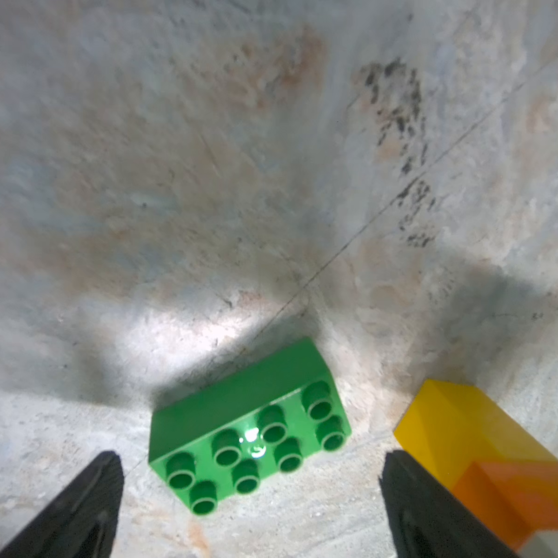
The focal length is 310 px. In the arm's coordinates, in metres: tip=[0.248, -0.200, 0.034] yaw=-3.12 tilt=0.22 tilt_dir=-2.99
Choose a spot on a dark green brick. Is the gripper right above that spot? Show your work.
Dark green brick: at (249, 430)
Where the gripper would land: (246, 438)
Error right in the picture ≈ 0.000 m
Error up in the picture ≈ 0.002 m
Picture right, in the arm's axes = (cos(yaw), sin(yaw)) = (cos(-3.12), sin(-3.12)) = (-1.000, -0.022)
Picture up, in the arm's axes = (-sin(yaw), cos(yaw)) = (0.022, -1.000)
Move = error right * picture right + error up * picture up = 0.000 * (-1.000, -0.022) + 0.002 * (0.022, -1.000) = (0.000, -0.002) m
Target = tip + move = (0.248, -0.200) + (0.000, -0.002) = (0.248, -0.202) m
Length of the move = sqrt(0.000^2 + (-0.002)^2) = 0.002 m
Lined up (within 0.02 m)? 0.002 < 0.02, so yes
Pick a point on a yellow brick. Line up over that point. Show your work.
Yellow brick: at (439, 424)
Where the gripper would land: (246, 438)
Error right in the picture ≈ 0.079 m
Error up in the picture ≈ -0.015 m, ignoring height (the point only appears above the landing spot because of the viewpoint)
Picture right, in the arm's axes = (cos(yaw), sin(yaw)) = (cos(-3.12), sin(-3.12)) = (-1.000, -0.022)
Picture up, in the arm's axes = (-sin(yaw), cos(yaw)) = (0.022, -1.000)
Move = error right * picture right + error up * picture up = 0.079 * (-1.000, -0.022) + (-0.015) * (0.022, -1.000) = (-0.079, 0.013) m
Target = tip + move = (0.248, -0.200) + (-0.079, 0.013) = (0.169, -0.187) m
Length of the move = sqrt((-0.079)^2 + 0.013^2) = 0.080 m
Lined up already (within 0.02 m)? 0.080 >= 0.02, so no
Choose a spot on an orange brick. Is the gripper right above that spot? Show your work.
Orange brick: at (535, 498)
Where the gripper would land: (246, 438)
Error right in the picture ≈ 0.080 m
Error up in the picture ≈ -0.007 m
Picture right, in the arm's axes = (cos(yaw), sin(yaw)) = (cos(-3.12), sin(-3.12)) = (-1.000, -0.022)
Picture up, in the arm's axes = (-sin(yaw), cos(yaw)) = (0.022, -1.000)
Move = error right * picture right + error up * picture up = 0.080 * (-1.000, -0.022) + (-0.007) * (0.022, -1.000) = (-0.080, 0.005) m
Target = tip + move = (0.248, -0.200) + (-0.080, 0.005) = (0.168, -0.195) m
Length of the move = sqrt((-0.080)^2 + 0.005^2) = 0.080 m
Lined up (within 0.02 m)? 0.080 >= 0.02, so no
